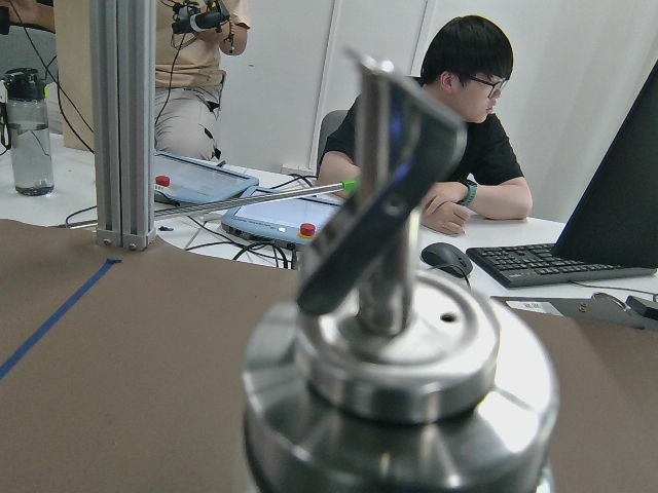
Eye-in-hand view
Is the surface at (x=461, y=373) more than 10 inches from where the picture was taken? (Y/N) N
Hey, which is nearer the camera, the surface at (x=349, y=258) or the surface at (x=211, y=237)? The surface at (x=349, y=258)
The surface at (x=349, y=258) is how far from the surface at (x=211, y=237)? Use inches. 31.5 inches
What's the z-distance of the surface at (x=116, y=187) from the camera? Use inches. 22.7 inches
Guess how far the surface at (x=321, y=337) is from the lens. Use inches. 5.9 inches
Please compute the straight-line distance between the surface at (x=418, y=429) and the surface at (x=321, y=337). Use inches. 1.6 inches
